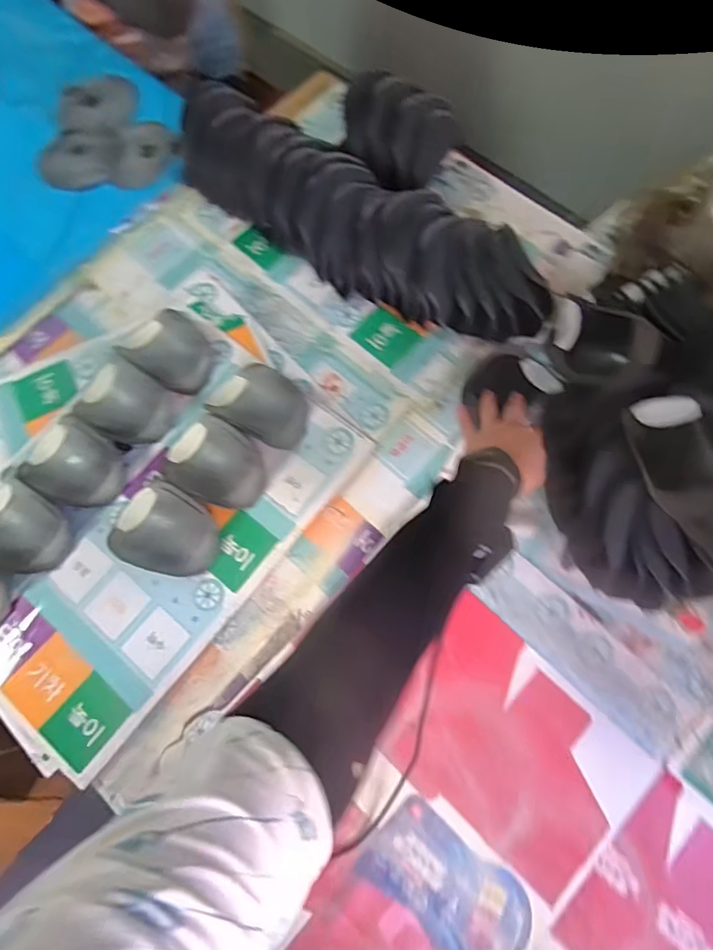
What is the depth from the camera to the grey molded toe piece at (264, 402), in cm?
69.5
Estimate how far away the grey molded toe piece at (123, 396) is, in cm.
71.3
